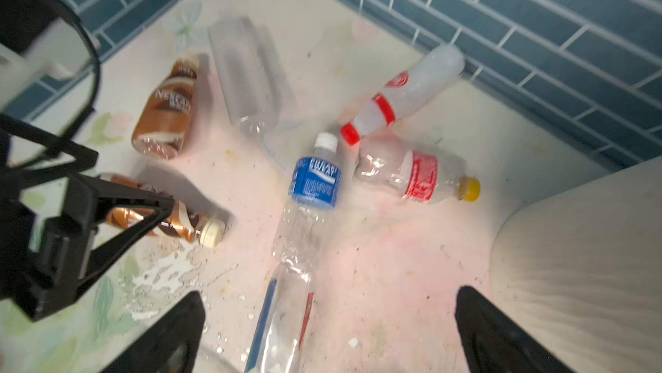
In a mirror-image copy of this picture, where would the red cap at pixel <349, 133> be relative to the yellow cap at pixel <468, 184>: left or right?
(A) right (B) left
A
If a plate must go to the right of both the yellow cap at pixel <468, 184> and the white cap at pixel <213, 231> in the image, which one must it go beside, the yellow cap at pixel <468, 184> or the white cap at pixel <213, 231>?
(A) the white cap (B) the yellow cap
B
